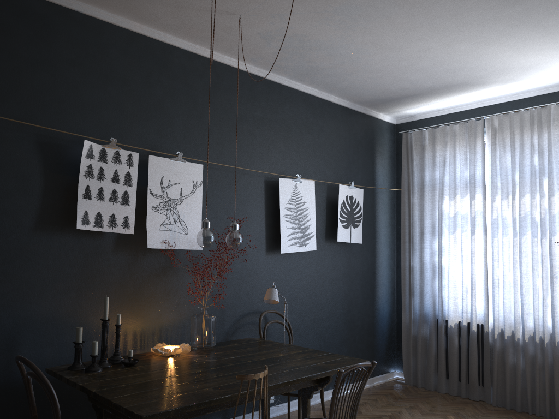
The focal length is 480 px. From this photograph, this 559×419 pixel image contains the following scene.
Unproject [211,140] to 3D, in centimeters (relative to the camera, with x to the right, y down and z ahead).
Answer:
(-54, -61, 385)

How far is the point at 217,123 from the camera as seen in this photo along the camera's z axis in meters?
3.90

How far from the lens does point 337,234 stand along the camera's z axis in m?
4.90

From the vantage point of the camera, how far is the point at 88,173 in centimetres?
305

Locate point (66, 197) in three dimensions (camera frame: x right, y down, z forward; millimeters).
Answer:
(-1336, -122, 3041)

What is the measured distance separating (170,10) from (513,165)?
332 cm

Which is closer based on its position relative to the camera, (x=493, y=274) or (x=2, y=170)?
(x=2, y=170)

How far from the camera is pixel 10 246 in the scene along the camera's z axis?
2.81 meters

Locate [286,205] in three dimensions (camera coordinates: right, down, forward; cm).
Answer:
(6, -10, 428)

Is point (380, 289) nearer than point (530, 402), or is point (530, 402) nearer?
point (530, 402)

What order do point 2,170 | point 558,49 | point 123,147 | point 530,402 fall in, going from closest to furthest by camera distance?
point 2,170
point 123,147
point 558,49
point 530,402

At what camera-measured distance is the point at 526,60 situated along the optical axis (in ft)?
12.9

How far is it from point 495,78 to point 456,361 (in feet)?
9.01

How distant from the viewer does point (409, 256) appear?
530 cm

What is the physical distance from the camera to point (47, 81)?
9.80ft

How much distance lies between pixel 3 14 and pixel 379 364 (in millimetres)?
4639

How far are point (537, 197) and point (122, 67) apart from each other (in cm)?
369

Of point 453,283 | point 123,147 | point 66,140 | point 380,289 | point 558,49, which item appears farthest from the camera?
point 380,289

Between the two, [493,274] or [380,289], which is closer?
[493,274]

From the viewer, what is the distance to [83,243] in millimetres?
3106

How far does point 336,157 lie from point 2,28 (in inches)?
122

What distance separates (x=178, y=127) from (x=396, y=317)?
3.40m

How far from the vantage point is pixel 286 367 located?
2.88m
